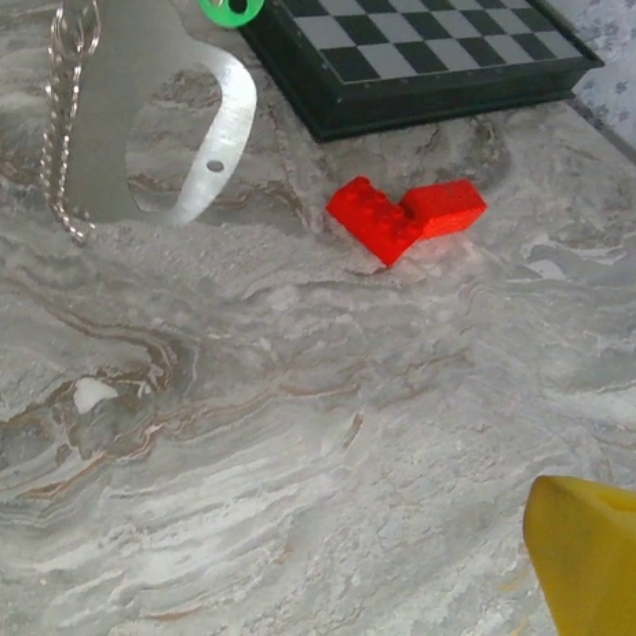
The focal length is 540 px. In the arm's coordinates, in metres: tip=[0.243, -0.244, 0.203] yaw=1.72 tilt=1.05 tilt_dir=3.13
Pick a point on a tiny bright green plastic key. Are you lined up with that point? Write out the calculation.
Tiny bright green plastic key: at (234, 8)
Spot straight below the gripper: (139, 602)
Gap right in the picture ≈ -0.007 m, after correcting for the viewing angle (in raw pixels, the point is right of the landing spot)
Gap up in the picture ≈ 0.146 m
Picture right, in the arm's axes = (cos(yaw), sin(yaw)) = (cos(1.72), sin(1.72)) = (-0.149, 0.989)
Picture up, in the arm's axes = (-sin(yaw), cos(yaw)) = (-0.989, -0.149)
Move = gap right * picture right + gap up * picture up = -0.007 * (-0.149, 0.989) + 0.146 * (-0.989, -0.149) = (-0.143, -0.029) m
New position = tip + move = (0.243, -0.244) + (-0.143, -0.029) = (0.100, -0.273) m
Distance to move = sqrt((-0.143)^2 + (-0.029)^2) = 0.146 m
Lined up (within 0.02 m)? 0.146 >= 0.02, so no
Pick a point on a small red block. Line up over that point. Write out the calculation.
Small red block: at (446, 208)
Spot straight below the gripper: (139, 602)
Gap right in the picture ≈ 0.185 m
Gap up in the picture ≈ 0.251 m
Picture right, in the arm's axes = (cos(yaw), sin(yaw)) = (cos(1.72), sin(1.72)) = (-0.149, 0.989)
Picture up, in the arm's axes = (-sin(yaw), cos(yaw)) = (-0.989, -0.149)
Move = gap right * picture right + gap up * picture up = 0.185 * (-0.149, 0.989) + 0.251 * (-0.989, -0.149) = (-0.276, 0.146) m
New position = tip + move = (0.243, -0.244) + (-0.276, 0.146) = (-0.033, -0.098) m
Distance to move = sqrt((-0.276)^2 + 0.146^2) = 0.312 m
Lined up to begin with (within 0.02 m)? 0.312 >= 0.02, so no
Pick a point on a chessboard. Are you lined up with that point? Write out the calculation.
Chessboard: at (369, 54)
Spot straight below the gripper: (139, 602)
Gap right in the picture ≈ 0.135 m
Gap up in the picture ≈ 0.393 m
Picture right, in the arm's axes = (cos(yaw), sin(yaw)) = (cos(1.72), sin(1.72)) = (-0.149, 0.989)
Picture up, in the arm's axes = (-sin(yaw), cos(yaw)) = (-0.989, -0.149)
Move = gap right * picture right + gap up * picture up = 0.135 * (-0.149, 0.989) + 0.393 * (-0.989, -0.149) = (-0.409, 0.075) m
New position = tip + move = (0.243, -0.244) + (-0.409, 0.075) = (-0.166, -0.169) m
Distance to move = sqrt((-0.409)^2 + 0.075^2) = 0.416 m
Lined up (within 0.02 m)? 0.416 >= 0.02, so no
